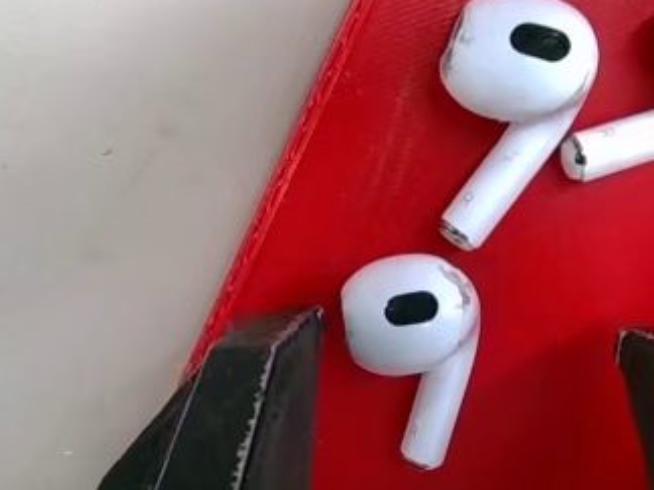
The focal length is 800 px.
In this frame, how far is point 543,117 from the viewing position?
9.3 cm

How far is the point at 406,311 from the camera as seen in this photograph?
90 millimetres

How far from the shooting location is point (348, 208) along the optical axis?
10.1 cm

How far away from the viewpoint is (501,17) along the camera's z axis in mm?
88

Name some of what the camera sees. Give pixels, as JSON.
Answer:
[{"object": "shallow red plastic tray", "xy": [590, 480]}]

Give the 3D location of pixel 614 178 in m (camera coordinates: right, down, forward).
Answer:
(0.037, -0.009, 0.101)

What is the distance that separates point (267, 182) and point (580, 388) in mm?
50

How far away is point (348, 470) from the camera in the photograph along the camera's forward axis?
0.351ft

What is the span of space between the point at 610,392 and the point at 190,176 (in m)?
0.063

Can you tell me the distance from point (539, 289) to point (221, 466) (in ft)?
0.177

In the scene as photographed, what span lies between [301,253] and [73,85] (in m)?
0.033

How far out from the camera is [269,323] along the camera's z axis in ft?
0.317

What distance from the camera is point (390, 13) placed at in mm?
96

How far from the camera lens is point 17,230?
102 mm

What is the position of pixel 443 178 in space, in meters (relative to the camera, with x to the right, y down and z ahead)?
(0.015, -0.008, 0.100)
